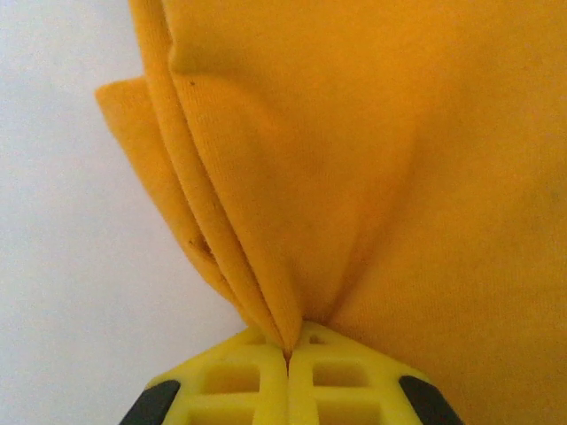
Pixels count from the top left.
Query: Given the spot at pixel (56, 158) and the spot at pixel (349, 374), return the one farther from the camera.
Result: The more distant is the spot at pixel (56, 158).
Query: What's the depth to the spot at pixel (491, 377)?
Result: It's about 9.0 cm away.
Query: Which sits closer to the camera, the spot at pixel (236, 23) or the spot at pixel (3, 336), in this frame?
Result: The spot at pixel (236, 23), by the look of it.
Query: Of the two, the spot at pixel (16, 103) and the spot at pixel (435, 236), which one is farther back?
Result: The more distant is the spot at pixel (16, 103).
